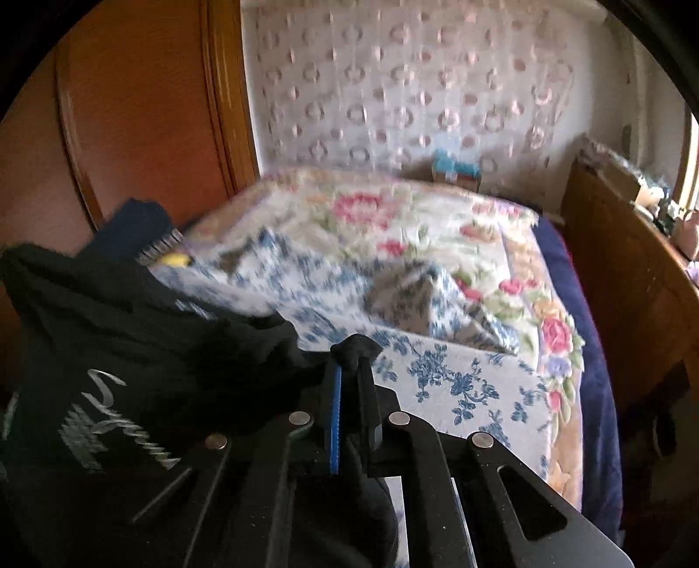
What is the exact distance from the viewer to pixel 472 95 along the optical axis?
49.66 inches

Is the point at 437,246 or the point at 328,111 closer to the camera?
the point at 437,246

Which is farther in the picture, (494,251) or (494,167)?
(494,167)

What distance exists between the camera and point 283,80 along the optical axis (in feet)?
4.92

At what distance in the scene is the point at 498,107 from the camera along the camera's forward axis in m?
1.25

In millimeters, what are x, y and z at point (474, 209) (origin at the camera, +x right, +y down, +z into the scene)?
(549, -411, 1137)

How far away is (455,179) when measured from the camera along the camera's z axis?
157.0 centimetres

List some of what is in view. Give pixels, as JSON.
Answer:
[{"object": "black T-shirt", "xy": [144, 349]}, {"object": "blue-flowered sheet", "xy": [445, 375]}]

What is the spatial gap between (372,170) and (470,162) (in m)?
0.70

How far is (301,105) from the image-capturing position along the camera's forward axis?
1626 mm

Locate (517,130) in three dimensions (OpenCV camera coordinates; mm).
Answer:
(1051, -1089, 1301)

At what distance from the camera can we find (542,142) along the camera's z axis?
1.27m

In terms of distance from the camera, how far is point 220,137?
0.92 metres

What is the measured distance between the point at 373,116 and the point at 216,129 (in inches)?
44.12

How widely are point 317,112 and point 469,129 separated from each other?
1.06 meters

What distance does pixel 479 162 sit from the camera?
1557mm

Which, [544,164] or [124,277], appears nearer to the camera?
[124,277]

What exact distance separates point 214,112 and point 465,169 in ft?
5.01
